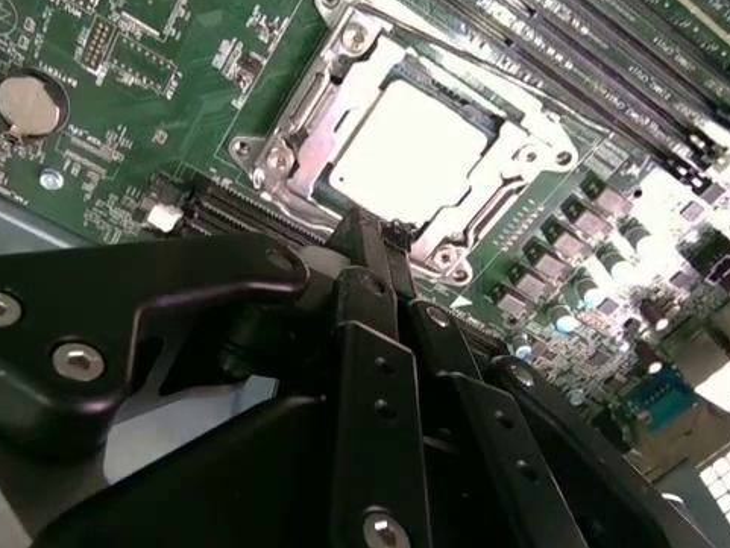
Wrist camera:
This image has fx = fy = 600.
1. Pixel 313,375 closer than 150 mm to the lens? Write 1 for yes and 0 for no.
1
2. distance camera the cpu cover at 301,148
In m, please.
0.197
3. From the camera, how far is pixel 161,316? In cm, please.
8.7
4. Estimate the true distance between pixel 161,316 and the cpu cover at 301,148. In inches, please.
4.7
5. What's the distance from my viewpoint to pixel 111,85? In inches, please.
7.5
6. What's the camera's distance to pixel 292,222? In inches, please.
8.6
